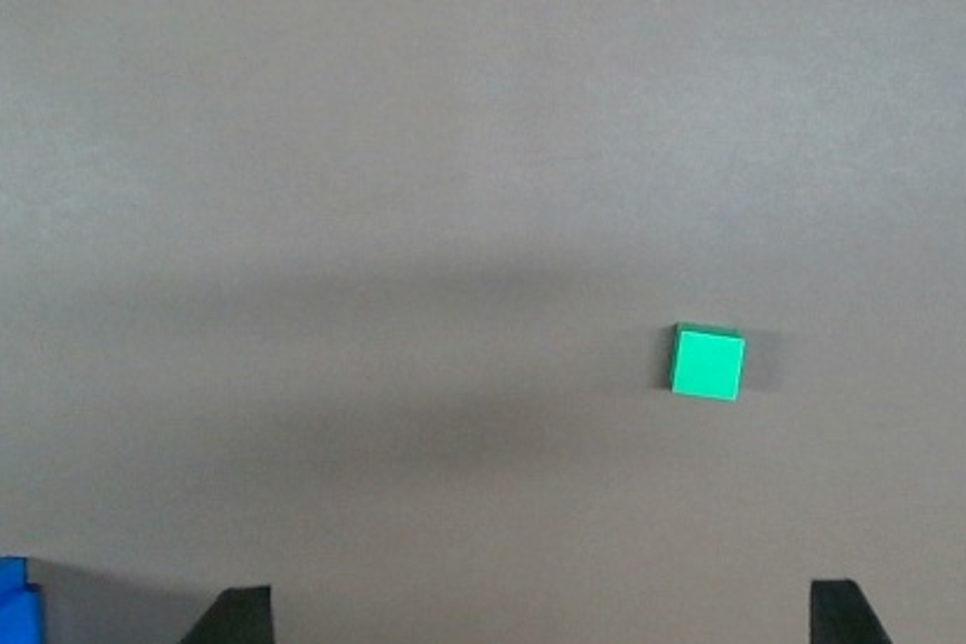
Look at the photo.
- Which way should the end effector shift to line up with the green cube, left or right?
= right
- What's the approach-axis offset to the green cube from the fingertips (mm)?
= 331
